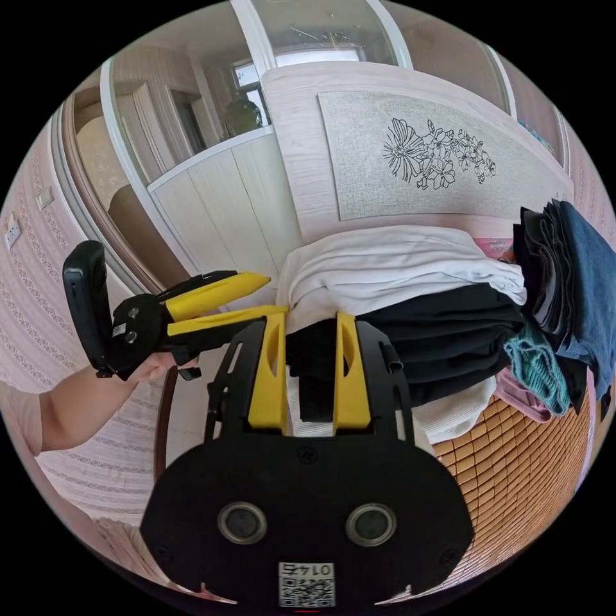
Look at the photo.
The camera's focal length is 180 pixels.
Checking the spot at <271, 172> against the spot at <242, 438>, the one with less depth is the spot at <242, 438>.
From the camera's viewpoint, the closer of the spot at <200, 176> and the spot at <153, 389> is the spot at <200, 176>.
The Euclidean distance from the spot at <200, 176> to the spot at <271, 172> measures 253 millimeters.
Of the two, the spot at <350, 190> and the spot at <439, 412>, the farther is the spot at <350, 190>.
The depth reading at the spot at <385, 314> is 168 millimeters.
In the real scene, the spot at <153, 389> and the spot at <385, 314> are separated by 1361 millimeters, point to point.
